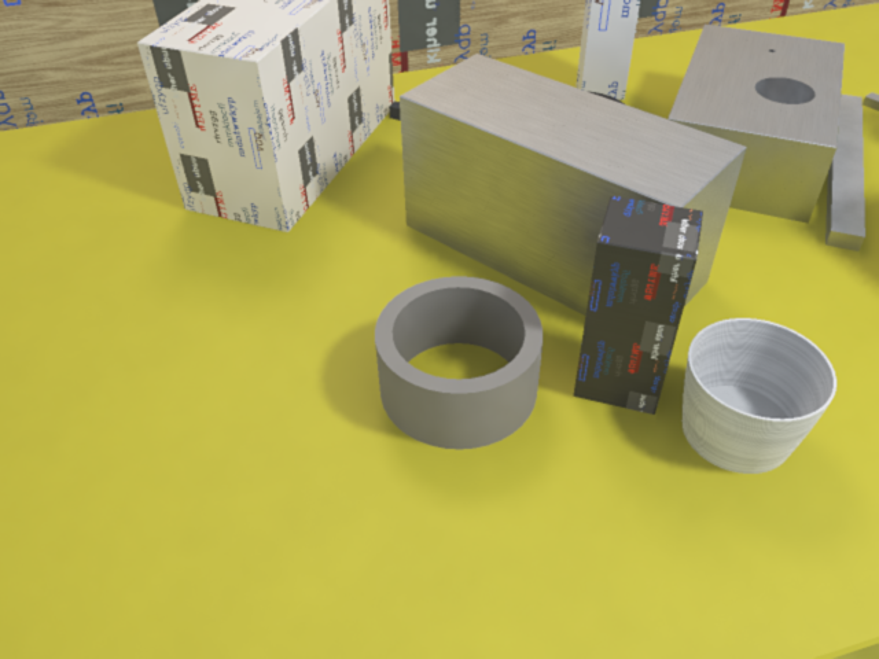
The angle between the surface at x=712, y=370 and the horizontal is 82 degrees.
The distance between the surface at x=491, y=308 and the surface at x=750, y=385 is 16.1 cm.
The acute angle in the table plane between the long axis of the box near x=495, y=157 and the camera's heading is 49 degrees.
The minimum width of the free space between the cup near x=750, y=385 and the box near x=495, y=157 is 4.1 cm.
